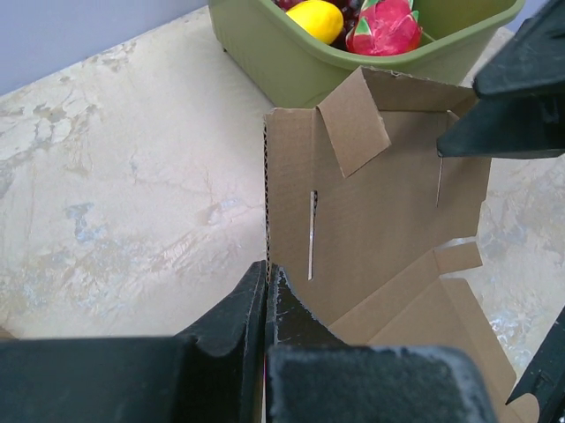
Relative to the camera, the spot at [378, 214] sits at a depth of 23.1 centimetres.
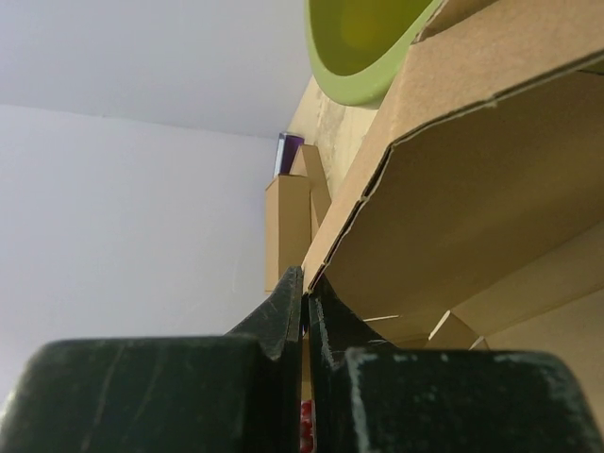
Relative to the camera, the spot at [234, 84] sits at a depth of 71.2 centimetres.
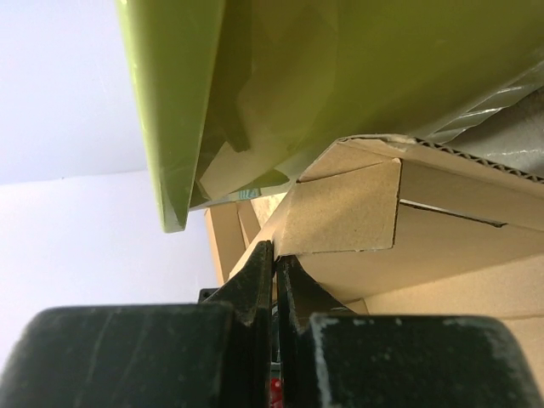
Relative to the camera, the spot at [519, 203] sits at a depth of 12.0 centimetres.
